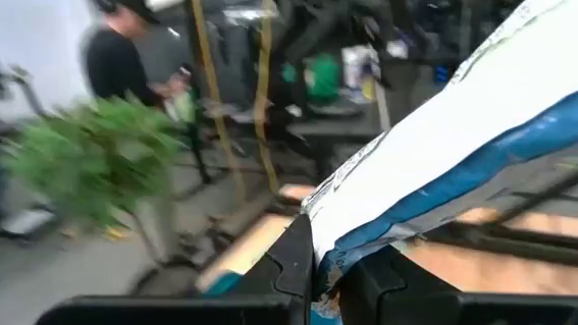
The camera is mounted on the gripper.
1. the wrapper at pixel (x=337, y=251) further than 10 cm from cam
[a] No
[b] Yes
a
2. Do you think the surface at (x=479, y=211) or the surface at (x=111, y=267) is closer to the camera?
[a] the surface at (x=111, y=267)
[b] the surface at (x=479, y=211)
b
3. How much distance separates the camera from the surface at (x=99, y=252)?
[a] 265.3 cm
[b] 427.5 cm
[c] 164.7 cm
a
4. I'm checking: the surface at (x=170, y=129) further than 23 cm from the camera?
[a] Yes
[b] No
a
